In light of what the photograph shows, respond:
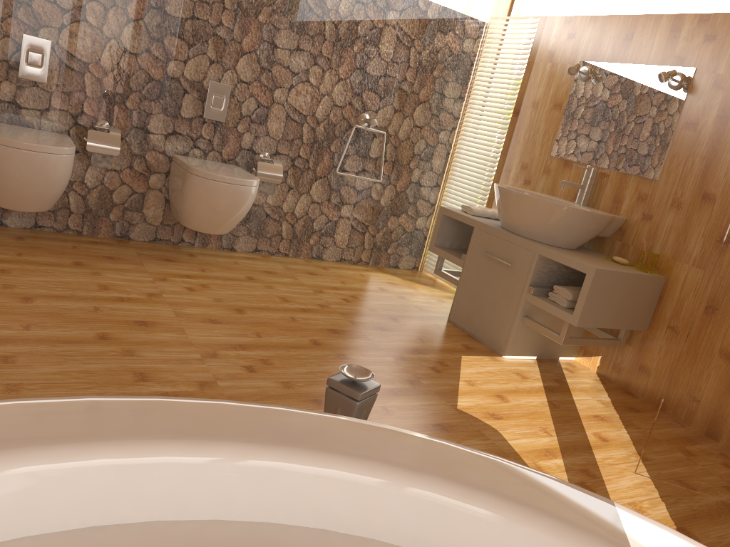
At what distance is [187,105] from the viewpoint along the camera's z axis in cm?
336

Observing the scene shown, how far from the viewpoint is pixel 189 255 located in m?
3.47

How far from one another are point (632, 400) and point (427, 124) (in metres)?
2.14

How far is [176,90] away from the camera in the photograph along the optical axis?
331cm

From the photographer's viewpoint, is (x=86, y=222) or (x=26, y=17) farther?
(x=86, y=222)

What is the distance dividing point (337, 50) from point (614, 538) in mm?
3561

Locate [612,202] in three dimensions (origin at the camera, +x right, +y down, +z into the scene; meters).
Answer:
(1.25, -0.36, 3.20)

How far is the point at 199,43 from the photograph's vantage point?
10.8ft

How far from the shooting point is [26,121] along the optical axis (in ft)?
9.95

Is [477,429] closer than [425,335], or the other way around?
[477,429]

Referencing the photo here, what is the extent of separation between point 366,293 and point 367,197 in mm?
786

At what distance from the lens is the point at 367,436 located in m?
0.50

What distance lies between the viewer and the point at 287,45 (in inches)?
139

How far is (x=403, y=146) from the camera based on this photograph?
13.4ft

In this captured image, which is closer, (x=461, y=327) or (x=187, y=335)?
(x=187, y=335)

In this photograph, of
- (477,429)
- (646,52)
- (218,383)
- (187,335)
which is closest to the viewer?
(218,383)

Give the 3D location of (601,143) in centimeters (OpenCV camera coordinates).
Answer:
(123, -67, 328)

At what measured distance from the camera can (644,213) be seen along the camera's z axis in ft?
9.96

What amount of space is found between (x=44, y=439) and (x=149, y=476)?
0.23ft

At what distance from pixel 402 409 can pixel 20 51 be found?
2400 mm

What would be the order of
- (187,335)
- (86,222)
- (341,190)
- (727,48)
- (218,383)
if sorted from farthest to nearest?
(341,190), (86,222), (727,48), (187,335), (218,383)

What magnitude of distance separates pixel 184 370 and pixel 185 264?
1.27 meters

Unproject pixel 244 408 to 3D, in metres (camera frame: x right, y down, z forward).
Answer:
(-0.10, 0.11, 0.50)
